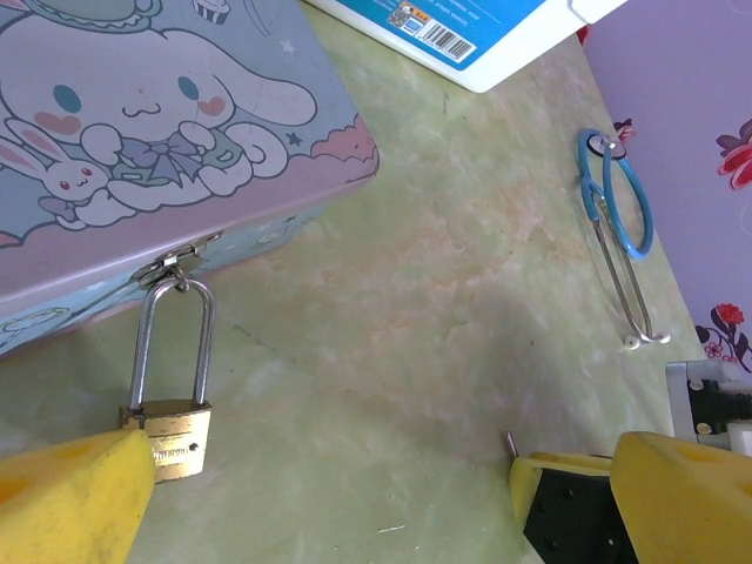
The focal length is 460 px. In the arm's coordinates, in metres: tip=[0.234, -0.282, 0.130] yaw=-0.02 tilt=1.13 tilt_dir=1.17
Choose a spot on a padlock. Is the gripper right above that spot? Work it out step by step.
Padlock: pixel (170, 405)
Going straight down, the gripper lands at: (206, 464)
Gap right in the image: about -0.018 m
Gap up in the image: about 0.018 m
Image right, in the arm's axes = (cos(yaw), sin(yaw)) = (cos(-0.02), sin(-0.02)) = (1.000, -0.020)
Image up, in the arm's axes = (-sin(yaw), cos(yaw)) = (0.020, 1.000)
Move = gap right * image right + gap up * image up = -0.018 * (1.000, -0.020) + 0.018 * (0.020, 1.000) = (-0.018, 0.018) m
New position = tip + move = (0.234, -0.282) + (-0.018, 0.018) = (0.216, -0.264) m
Length of the move = sqrt((-0.018)^2 + 0.018^2) = 0.025 m
Lined up (within 0.02 m)? 0.025 >= 0.02, so no
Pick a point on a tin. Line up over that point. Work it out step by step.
Tin: pixel (141, 141)
Going straight down, the gripper lands at: (206, 464)
Gap right in the image: about -0.056 m
Gap up in the image: about 0.076 m
Image right, in the arm's axes = (cos(yaw), sin(yaw)) = (cos(-0.02), sin(-0.02)) = (1.000, -0.020)
Image up, in the arm's axes = (-sin(yaw), cos(yaw)) = (0.020, 1.000)
Move = gap right * image right + gap up * image up = -0.056 * (1.000, -0.020) + 0.076 * (0.020, 1.000) = (-0.054, 0.077) m
New position = tip + move = (0.234, -0.282) + (-0.054, 0.077) = (0.180, -0.205) m
Length of the move = sqrt((-0.054)^2 + 0.077^2) = 0.094 m
Lined up to begin with (within 0.02 m)? 0.094 >= 0.02, so no
